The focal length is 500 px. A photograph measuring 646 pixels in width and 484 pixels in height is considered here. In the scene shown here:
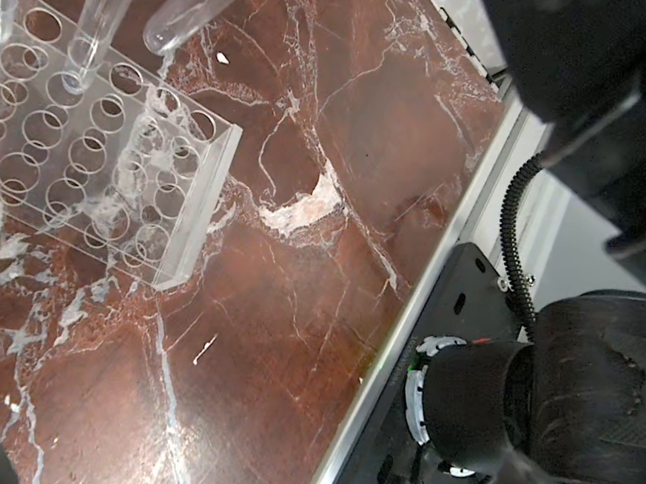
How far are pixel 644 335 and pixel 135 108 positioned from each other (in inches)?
9.13

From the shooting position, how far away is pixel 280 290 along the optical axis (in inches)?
10.71

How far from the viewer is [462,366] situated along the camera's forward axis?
27.9 centimetres

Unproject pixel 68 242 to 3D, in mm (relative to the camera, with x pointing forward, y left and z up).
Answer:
(206, 113, 0)

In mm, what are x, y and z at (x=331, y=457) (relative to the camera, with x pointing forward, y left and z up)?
(274, -2, -105)

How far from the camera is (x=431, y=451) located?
0.968ft

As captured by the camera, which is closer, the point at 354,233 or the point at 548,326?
the point at 548,326

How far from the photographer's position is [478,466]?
279 mm

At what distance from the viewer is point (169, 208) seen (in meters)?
0.24

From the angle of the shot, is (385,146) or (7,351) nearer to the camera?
(7,351)

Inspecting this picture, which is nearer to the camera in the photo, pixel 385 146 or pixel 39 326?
pixel 39 326

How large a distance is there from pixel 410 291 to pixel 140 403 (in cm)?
18.1

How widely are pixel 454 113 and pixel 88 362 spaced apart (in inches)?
12.20

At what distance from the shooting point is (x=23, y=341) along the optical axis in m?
0.19

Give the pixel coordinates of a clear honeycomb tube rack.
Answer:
(41, 144)

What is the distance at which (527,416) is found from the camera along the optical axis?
254mm

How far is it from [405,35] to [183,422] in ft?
0.97

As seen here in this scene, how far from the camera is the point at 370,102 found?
34.1cm
